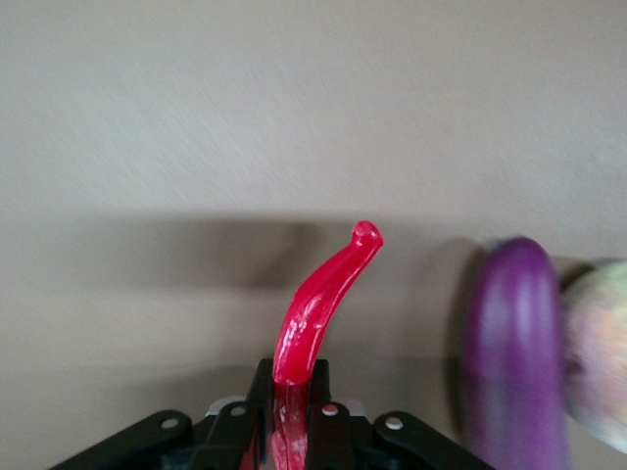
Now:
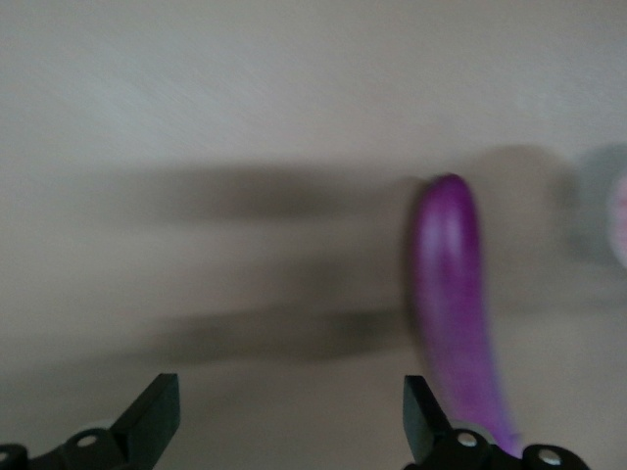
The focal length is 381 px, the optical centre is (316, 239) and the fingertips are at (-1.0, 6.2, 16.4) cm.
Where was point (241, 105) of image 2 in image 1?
[265, 136]
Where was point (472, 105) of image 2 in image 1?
[548, 156]
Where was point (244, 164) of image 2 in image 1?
[264, 211]
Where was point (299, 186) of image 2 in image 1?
[330, 240]
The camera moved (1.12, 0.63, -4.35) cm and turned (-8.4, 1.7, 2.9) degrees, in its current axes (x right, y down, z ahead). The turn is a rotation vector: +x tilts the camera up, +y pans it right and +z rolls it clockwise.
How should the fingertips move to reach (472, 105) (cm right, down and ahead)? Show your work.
Match in image 1: (548, 156)
Lens distortion: small
Without the rotation = (548, 156) rotated by (8.4, -1.7, -2.9) degrees = (537, 85)
Shift in x = 537 − 472 = 65 px
Pixels from centre = 537 − 316 = 221 px
Depth = (focal length × move right − pixels from centre × move ahead) ÷ shift = (381 × 1.12 − 221 × (-4.35)) ÷ 65 = (426.72 − (-961.35)) ÷ 65 = 1388.07 ÷ 65 = 21.4 cm
Right of the camera = (x − centre x) × depth ÷ focal length = (472 − 316) × 21.4 ÷ 381 = 8.8 cm
Down from the camera = (y − centre y) × depth ÷ focal length = (105 − 239) × 21.4 ÷ 381 = -7.5 cm
Offset = (right, down, depth) − fingertips = (8.8, -7.5, 21.4) − (-1.0, 6.2, 16.4) = (9.8, -13.7, 5.0) cm
Between the fingers? no
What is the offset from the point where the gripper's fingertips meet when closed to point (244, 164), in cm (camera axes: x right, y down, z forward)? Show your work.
Match in image 1: (264, 211)
Lens distortion: small
Without the rotation = (264, 211) rotated by (8.4, -1.7, -2.9) degrees = (248, 157)
Shift in y = 157 − 164 = -7 px, too small to triangulate
Estimated depth ≈ 19.5 cm
Right of the camera = (x − centre x) × depth ÷ focal length = (244 − 316) × 19.5 ÷ 381 = -3.7 cm
Down from the camera = (y − centre y) × depth ÷ focal length = (164 − 239) × 19.5 ÷ 381 = -3.8 cm
Offset = (right, down, depth) − fingertips = (-3.7, -3.8, 19.5) − (-1.0, 6.2, 16.4) = (-2.7, -10.0, 3.1) cm
Between the fingers? no
